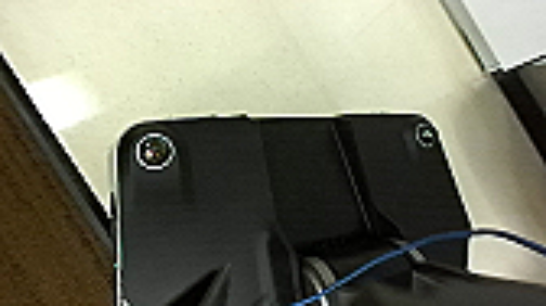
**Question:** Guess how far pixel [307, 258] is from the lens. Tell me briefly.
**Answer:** 44.4 centimeters or so.

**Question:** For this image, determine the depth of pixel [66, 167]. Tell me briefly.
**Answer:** The camera is 62.8 centimeters from pixel [66, 167].

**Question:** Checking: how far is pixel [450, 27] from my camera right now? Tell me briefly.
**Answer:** About 125.3 centimeters from the camera.

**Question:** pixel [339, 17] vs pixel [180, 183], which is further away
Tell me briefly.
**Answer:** Pixel [339, 17] is more distant.

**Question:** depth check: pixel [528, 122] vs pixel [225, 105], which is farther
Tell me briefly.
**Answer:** Pixel [528, 122] is further.

